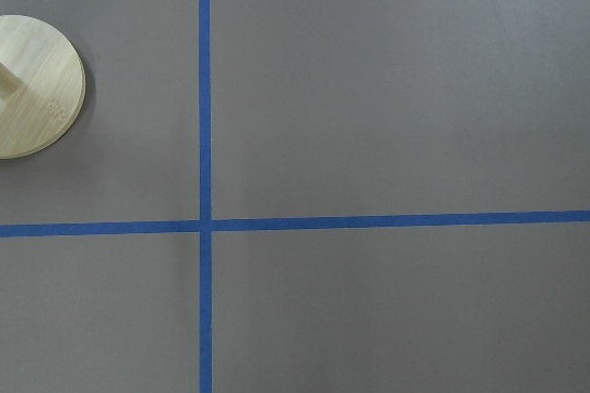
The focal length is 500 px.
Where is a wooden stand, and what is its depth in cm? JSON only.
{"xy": [13, 72], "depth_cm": 42.3}
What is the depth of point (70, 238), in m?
0.415
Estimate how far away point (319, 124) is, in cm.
44.6
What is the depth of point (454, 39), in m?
0.469
